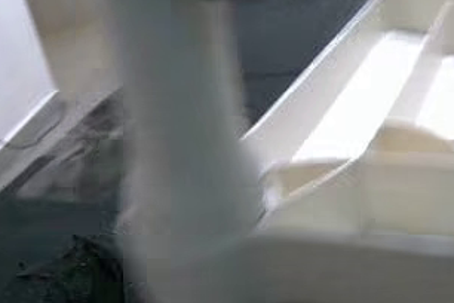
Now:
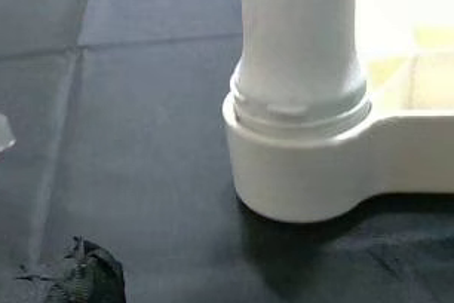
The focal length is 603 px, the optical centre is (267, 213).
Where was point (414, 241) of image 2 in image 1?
out of view
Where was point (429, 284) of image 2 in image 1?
out of view
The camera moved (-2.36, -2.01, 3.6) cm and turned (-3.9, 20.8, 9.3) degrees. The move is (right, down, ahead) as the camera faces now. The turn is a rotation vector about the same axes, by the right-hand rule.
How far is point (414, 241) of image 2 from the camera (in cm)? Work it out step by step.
Match in image 1: out of view, so can't triangulate
Depth: about 23.4 cm
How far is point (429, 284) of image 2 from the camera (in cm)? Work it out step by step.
Match in image 1: out of view, so can't triangulate
Depth: about 21.8 cm
